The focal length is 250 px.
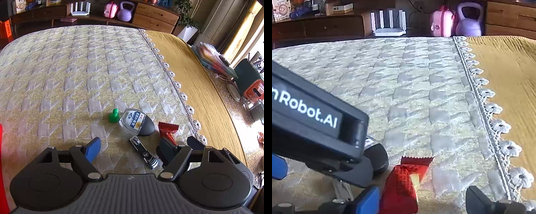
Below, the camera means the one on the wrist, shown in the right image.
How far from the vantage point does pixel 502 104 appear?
0.889 ft

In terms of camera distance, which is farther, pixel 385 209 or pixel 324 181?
pixel 324 181

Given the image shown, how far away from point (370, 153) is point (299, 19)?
2.031 metres

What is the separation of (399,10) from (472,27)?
579 millimetres

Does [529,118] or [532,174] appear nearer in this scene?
[532,174]

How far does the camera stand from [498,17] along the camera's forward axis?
133.9cm

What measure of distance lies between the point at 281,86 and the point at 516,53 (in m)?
0.443

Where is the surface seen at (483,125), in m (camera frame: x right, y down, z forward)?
(0.078, 0.017, 0.239)

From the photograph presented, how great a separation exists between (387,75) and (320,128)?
0.922 ft

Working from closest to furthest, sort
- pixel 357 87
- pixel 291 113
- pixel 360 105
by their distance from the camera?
pixel 291 113
pixel 360 105
pixel 357 87

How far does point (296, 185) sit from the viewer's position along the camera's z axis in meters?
0.184

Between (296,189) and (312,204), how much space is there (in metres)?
0.023

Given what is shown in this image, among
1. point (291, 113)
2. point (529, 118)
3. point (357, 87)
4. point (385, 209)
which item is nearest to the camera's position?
point (291, 113)

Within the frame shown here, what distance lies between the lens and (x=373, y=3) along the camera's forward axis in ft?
5.682

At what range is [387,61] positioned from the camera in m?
0.403

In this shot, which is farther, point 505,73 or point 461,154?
point 505,73

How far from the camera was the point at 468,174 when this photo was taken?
0.184m

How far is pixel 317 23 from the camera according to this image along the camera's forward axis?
1.821 meters

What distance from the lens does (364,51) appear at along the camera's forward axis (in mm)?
460

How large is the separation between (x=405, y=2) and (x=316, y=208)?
1.855 m

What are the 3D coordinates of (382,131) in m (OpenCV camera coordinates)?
(-0.021, 0.023, 0.241)

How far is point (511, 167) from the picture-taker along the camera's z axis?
0.605 feet

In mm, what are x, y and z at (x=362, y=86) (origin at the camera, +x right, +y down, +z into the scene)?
(-56, -28, 331)
